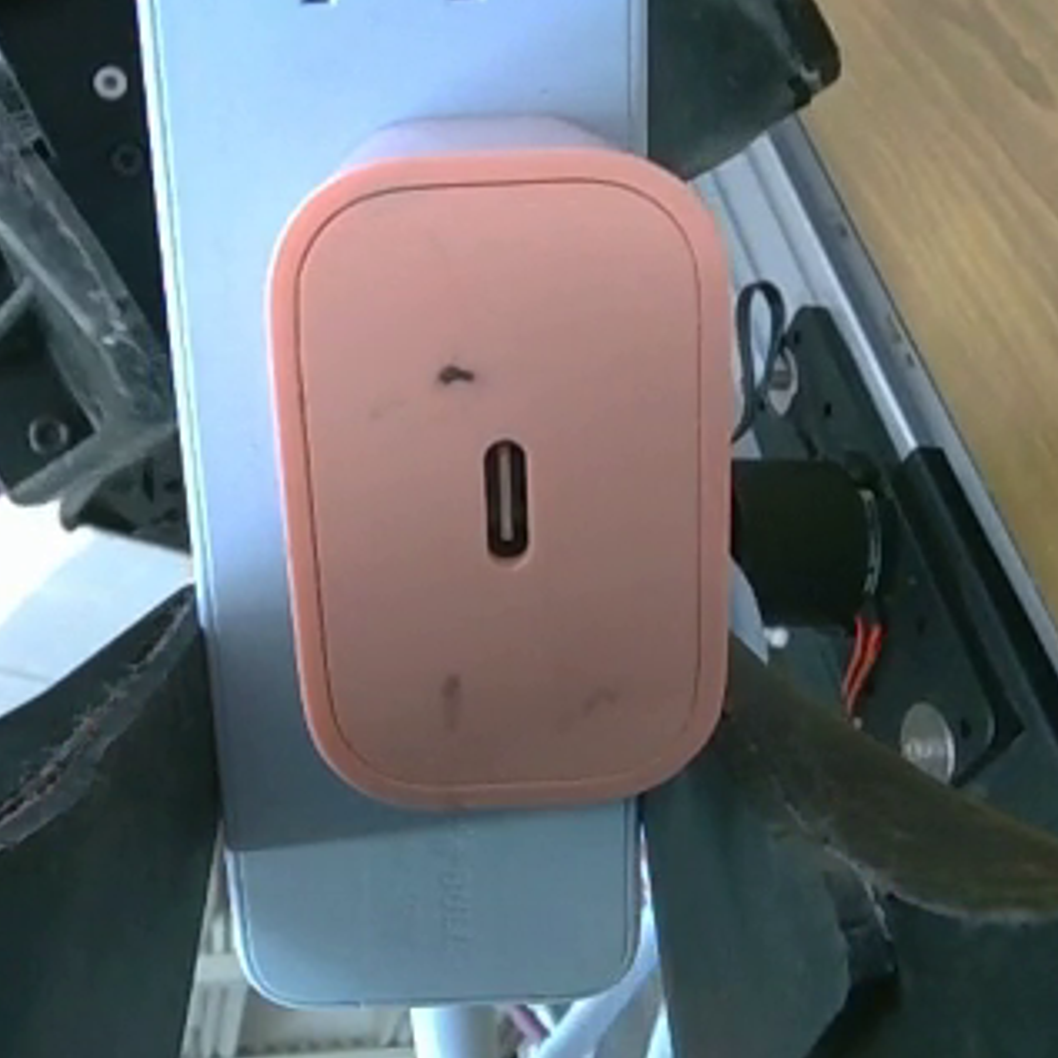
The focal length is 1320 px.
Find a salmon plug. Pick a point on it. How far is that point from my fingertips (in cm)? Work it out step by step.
Where the fingertips would meet: at (434, 604), depth ≈ 14.9 cm
Salmon plug: at (492, 498), depth ≈ 9.4 cm
Ahead = object depth - fingertip depth = 9.4 - 14.9 = -5.5 cm
Right of the fingertips ≈ 0.6 cm
Down from the fingertips ≈ -1.5 cm
Total distance = √(ahead² + right² + down²) = √((-5.5)² + 0.6² + (-1.5)²) = 5.7 cm
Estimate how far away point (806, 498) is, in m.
0.454
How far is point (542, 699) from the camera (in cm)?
10.0
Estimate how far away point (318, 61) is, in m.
0.108
